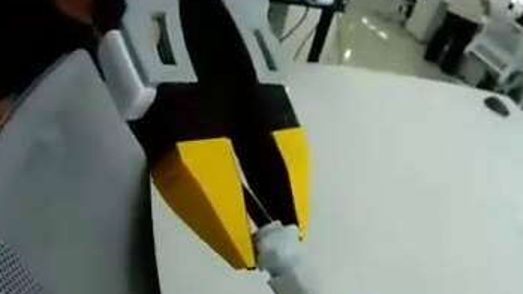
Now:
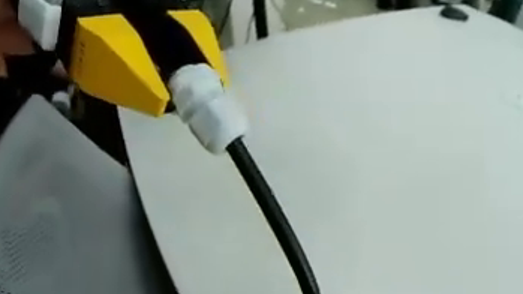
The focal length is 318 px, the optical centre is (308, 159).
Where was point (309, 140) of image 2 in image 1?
[328, 195]
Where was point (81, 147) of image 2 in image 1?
[109, 117]
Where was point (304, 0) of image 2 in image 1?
[359, 21]
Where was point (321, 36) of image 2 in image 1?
[370, 83]
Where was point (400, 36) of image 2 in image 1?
[442, 112]
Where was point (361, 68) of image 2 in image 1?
[397, 134]
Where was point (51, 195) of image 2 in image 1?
[66, 165]
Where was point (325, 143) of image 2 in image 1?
[342, 204]
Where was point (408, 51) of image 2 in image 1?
[444, 132]
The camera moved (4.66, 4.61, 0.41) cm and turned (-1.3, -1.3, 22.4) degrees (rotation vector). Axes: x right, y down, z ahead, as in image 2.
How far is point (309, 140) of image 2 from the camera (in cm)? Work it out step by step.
Match in image 1: (328, 195)
Lens distortion: small
Without the rotation = (328, 195) rotated by (1.3, 1.3, -22.4) degrees = (346, 176)
Parallax in x = 346 - 309 = 37 px
Pixels from centre = 346 - 308 = 38 px
Depth = (focal length * move right - pixels from centre * move ahead) / parallax = (318 * 4.66 - 38 * 0.41) / 37 = (1481.88 - 15.58) / 37 = 1466.3 / 37 = 39.6 cm
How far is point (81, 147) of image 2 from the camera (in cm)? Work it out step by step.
Match in image 1: (109, 117)
Lens distortion: too large to triangulate
Depth: about 29.5 cm
